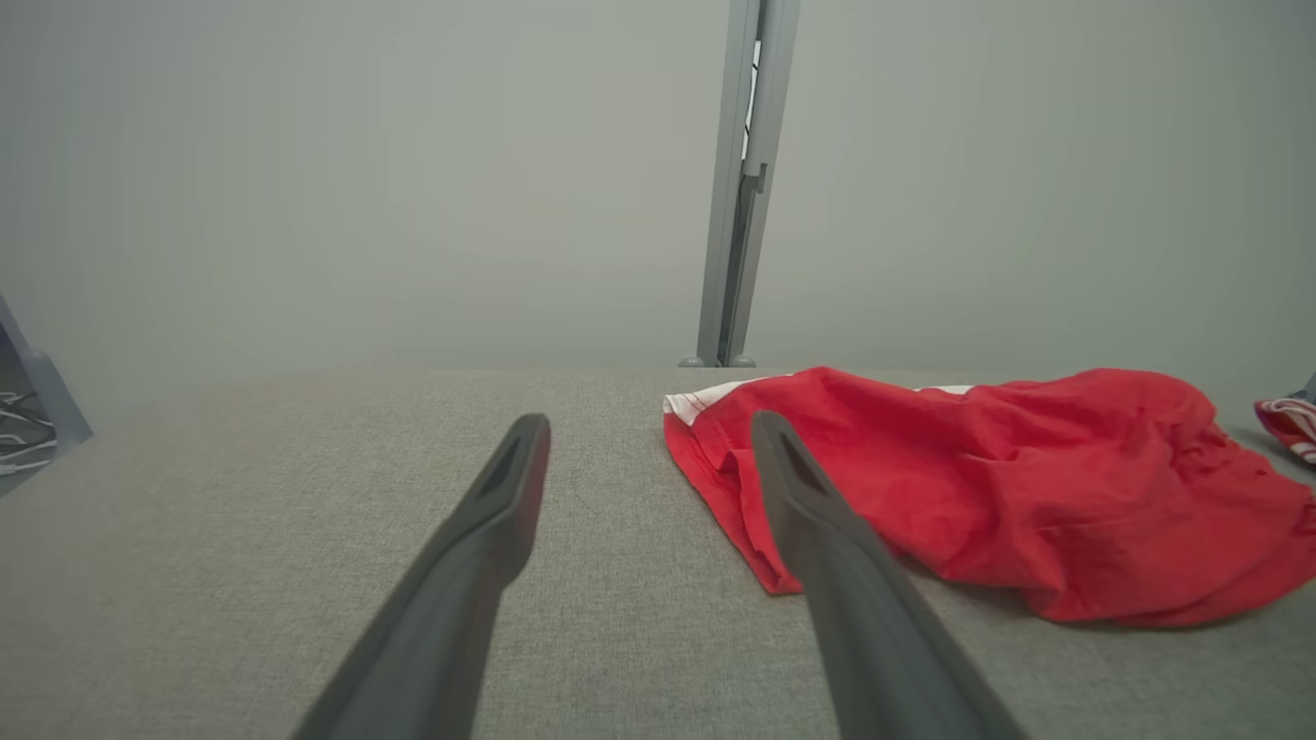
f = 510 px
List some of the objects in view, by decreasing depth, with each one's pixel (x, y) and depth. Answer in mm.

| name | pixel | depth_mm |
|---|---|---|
| grey metal post | [713, 309] | 693 |
| grey metal post | [770, 109] | 576 |
| red cloth | [1094, 494] | 203 |

